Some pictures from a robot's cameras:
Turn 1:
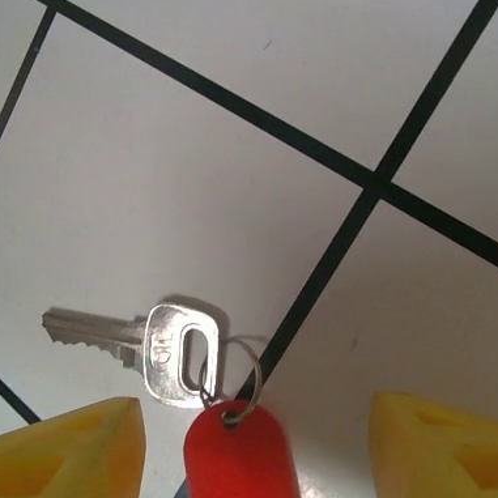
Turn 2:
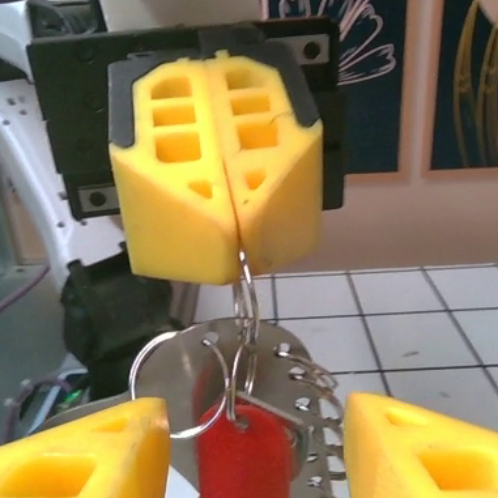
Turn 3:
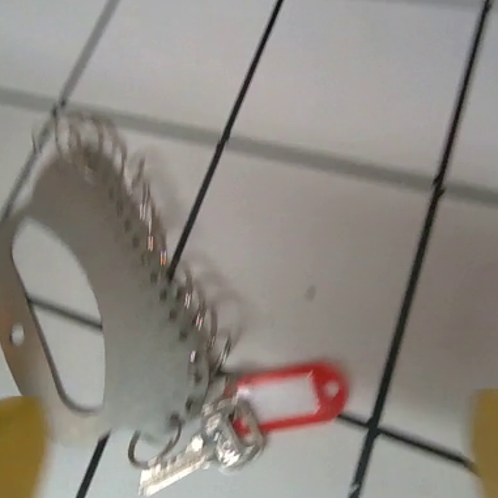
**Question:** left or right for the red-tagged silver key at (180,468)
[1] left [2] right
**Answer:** 1

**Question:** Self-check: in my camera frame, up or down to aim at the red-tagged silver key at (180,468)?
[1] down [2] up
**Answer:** 1

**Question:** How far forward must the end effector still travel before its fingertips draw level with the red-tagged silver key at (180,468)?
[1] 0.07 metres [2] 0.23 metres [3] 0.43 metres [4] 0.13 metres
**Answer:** 1

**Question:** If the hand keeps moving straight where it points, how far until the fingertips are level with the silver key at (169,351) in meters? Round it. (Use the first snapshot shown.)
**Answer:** 0.03 metres

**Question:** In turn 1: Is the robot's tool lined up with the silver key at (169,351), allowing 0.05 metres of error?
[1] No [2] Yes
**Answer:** 2

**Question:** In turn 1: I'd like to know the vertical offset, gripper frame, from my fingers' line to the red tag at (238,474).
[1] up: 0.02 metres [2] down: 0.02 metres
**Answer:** 2

